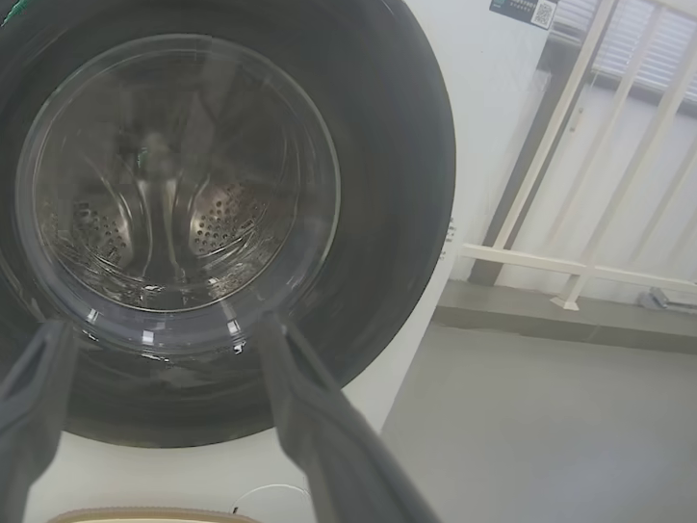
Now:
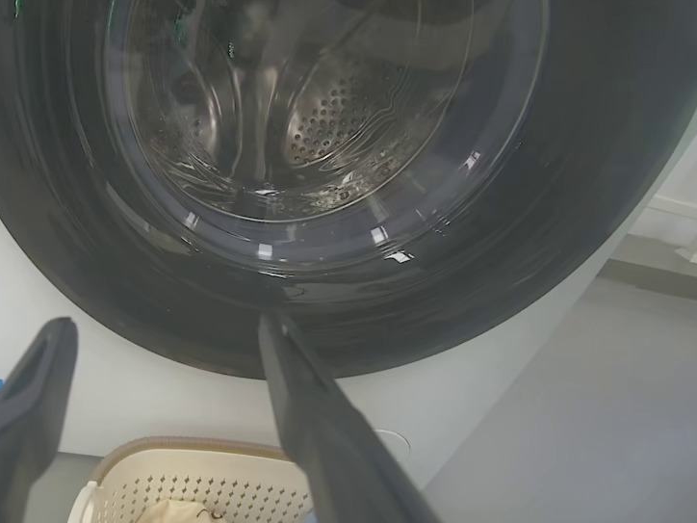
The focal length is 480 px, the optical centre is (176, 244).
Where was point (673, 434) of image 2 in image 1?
[554, 465]
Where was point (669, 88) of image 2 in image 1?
[427, 197]
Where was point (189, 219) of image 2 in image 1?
[90, 315]
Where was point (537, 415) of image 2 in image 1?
[434, 459]
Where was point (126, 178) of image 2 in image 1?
[39, 283]
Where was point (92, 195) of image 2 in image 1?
[10, 299]
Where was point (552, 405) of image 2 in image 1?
[447, 448]
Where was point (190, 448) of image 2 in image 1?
[109, 517]
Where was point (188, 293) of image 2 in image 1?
[96, 375]
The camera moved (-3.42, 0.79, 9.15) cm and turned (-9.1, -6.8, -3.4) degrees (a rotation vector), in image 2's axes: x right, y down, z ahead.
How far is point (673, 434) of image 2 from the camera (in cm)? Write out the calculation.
In image 1: (554, 465)
Lens distortion: too large to triangulate
Depth by eye ~ 75.2 cm
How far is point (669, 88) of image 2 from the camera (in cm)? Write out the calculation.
In image 1: (427, 197)
Lens distortion: too large to triangulate
Depth by eye ~ 27.2 cm
